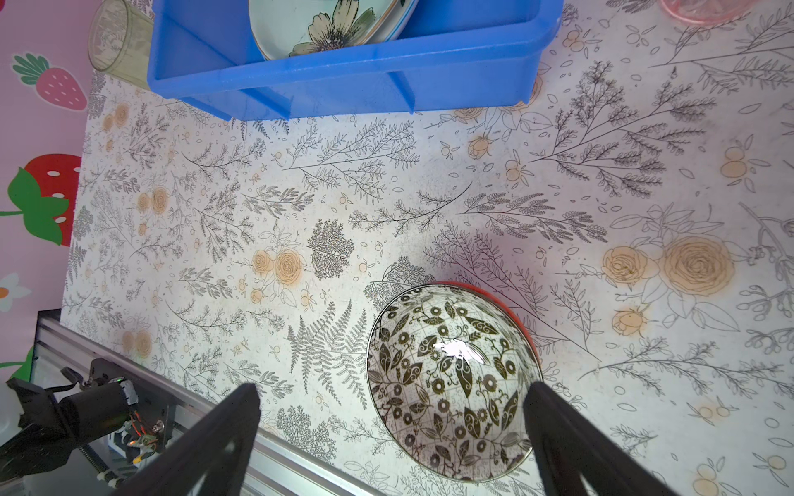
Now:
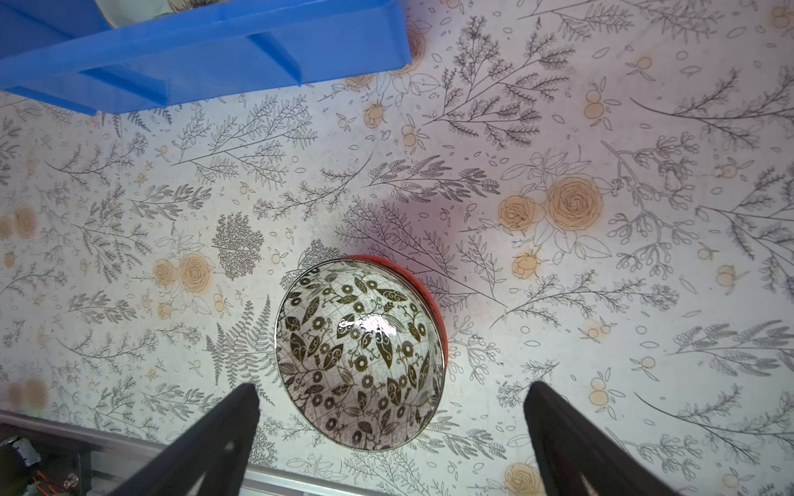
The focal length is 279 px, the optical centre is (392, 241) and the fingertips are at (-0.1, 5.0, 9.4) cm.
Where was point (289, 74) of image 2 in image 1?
[406, 103]
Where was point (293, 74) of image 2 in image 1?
[409, 103]
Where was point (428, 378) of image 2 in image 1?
[516, 419]
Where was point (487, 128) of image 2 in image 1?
[600, 173]
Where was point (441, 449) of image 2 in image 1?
[505, 493]
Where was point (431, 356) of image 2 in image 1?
[520, 397]
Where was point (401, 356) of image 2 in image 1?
[482, 389]
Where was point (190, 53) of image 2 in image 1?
[329, 81]
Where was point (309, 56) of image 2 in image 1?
[428, 87]
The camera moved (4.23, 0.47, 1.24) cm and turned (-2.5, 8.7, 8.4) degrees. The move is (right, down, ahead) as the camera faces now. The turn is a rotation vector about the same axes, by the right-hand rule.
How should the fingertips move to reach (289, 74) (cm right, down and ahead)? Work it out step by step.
Match in image 1: (406, 103)
Lens distortion: small
With the camera's turn undone = (406, 103) rotated by (2.5, -8.7, -8.4) degrees = (342, 89)
Disparity in x = 342 − 289 = 53 px
Pixels from centre = 342 − 392 = -50 px
Depth = (focal length × move right − pixels from centre × move ahead) / disparity = (279 × 4.23 − (-50) × 1.24) / 53 = (1180.17 − (-62)) / 53 = 1242.17 / 53 = 23.4 cm
Right of the camera ≈ -8.6 cm
Down from the camera ≈ -13.1 cm
From the fingertips = (right, down, depth) − fingertips = (-8.6, -13.1, 23.4) − (-0.1, 5.0, 9.4) = (-8.5, -18.1, 14.0) cm
If I closed now, would that point be between the fingertips? no
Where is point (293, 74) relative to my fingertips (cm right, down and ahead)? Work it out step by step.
Match in image 1: (409, 103)
Lens distortion: small
With the camera's turn undone = (409, 103) rotated by (2.5, -8.7, -8.4) degrees = (345, 88)
Disparity in x = 345 − 293 = 52 px
Pixels from centre = 345 − 392 = -47 px
Depth = (focal length × move right − pixels from centre × move ahead) / disparity = (279 × 4.23 − (-47) × 1.24) / 52 = (1180.17 − (-58.28)) / 52 = 1238.45 / 52 = 23.8 cm
Right of the camera ≈ -8.4 cm
Down from the camera ≈ -13.4 cm
From the fingertips = (right, down, depth) − fingertips = (-8.4, -13.4, 23.8) − (-0.1, 5.0, 9.4) = (-8.3, -18.4, 14.4) cm
If I closed now, would that point be between the fingertips? no
